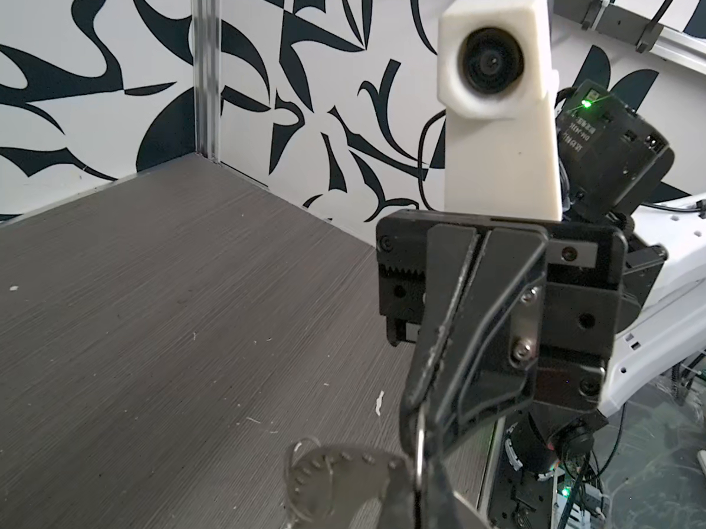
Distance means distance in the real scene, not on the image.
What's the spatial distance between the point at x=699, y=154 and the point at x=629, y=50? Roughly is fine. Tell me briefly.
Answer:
About 7 inches, straight-line.
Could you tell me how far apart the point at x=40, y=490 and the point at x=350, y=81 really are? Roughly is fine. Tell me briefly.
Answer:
roughly 25 inches
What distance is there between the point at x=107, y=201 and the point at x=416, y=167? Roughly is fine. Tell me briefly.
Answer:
Approximately 20 inches.
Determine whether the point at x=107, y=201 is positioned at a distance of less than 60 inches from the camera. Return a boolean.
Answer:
True
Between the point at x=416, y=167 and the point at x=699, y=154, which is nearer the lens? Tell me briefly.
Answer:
the point at x=699, y=154
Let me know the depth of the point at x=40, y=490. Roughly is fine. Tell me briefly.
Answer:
Its depth is about 16 inches.
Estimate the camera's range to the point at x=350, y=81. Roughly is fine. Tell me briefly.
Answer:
Maybe 28 inches.
